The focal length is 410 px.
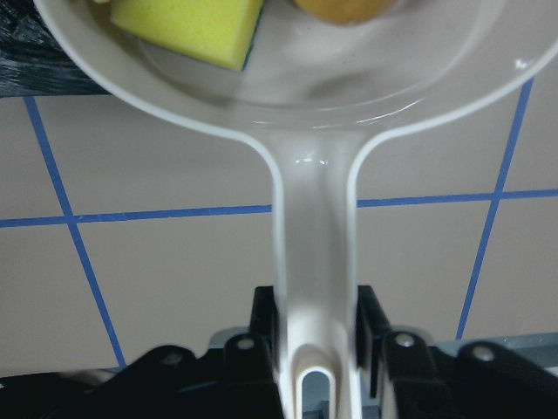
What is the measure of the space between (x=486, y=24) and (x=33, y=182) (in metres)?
0.417

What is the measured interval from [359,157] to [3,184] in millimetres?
411

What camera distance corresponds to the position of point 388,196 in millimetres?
453

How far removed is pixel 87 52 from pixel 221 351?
0.113m

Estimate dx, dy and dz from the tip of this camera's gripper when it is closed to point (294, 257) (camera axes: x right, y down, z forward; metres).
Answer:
(-0.009, -0.021, -0.017)

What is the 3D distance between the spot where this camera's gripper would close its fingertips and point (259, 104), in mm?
96

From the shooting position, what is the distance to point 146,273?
18.80 inches

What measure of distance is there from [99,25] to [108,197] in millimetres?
290

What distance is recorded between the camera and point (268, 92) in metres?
0.191

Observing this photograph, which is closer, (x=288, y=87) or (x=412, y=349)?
(x=412, y=349)

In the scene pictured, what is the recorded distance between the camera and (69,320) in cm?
50.4

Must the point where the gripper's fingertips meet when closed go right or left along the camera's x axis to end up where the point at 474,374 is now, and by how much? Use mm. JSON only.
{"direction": "right", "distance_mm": 35}

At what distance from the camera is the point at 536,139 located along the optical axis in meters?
0.431

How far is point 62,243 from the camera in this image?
448 mm

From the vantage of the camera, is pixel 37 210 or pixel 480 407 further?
pixel 37 210

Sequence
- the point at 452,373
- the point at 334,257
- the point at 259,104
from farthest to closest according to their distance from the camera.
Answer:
1. the point at 259,104
2. the point at 334,257
3. the point at 452,373

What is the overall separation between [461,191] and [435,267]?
4.18 inches

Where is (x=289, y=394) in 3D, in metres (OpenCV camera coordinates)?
(0.001, 0.065, 0.141)

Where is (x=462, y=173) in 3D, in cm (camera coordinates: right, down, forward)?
(19.3, -3.8, 44.5)

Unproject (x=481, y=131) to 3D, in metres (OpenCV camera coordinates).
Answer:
(0.203, -0.080, 0.422)

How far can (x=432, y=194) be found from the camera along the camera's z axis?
0.456 metres

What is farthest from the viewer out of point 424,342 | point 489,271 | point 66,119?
point 489,271

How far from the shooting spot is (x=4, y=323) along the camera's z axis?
0.498 m

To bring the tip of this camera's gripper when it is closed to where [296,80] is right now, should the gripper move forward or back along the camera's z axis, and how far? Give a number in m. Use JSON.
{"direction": "forward", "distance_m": 0.032}

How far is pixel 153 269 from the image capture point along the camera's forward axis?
0.475m

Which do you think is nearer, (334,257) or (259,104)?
(334,257)

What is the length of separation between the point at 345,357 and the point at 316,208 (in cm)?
5.2
